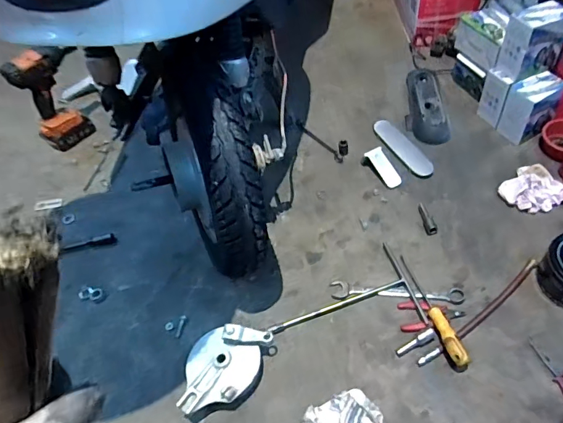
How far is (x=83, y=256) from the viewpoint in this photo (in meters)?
0.996

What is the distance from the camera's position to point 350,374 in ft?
2.468

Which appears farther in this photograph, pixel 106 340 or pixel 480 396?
pixel 106 340

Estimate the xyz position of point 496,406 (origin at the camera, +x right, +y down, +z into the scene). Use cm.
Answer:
(36.6, 33.3, 67.0)

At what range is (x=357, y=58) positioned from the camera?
138.0cm

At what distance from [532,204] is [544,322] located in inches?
11.49

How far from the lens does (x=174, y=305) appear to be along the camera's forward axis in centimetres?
92.8

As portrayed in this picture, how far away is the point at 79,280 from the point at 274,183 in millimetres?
483

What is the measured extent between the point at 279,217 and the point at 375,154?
0.290 m

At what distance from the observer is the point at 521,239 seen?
2.901 ft

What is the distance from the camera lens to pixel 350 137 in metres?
1.127

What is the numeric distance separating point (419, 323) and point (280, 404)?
28.7 centimetres

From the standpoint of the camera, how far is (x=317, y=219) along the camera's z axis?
3.141ft

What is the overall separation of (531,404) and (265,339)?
473mm

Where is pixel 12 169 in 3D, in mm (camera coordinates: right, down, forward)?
(-785, -126, 1378)

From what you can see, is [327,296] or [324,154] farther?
[324,154]

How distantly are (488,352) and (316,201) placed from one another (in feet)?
1.621

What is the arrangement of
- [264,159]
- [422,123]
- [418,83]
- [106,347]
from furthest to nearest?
[418,83] > [422,123] > [106,347] > [264,159]

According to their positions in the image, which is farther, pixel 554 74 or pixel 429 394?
pixel 554 74

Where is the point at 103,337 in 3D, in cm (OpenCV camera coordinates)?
(-39.6, 28.6, 103.1)

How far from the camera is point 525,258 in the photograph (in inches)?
33.66

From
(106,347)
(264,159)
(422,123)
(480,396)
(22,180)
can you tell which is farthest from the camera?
(22,180)

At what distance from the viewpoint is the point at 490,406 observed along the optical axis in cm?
67.0
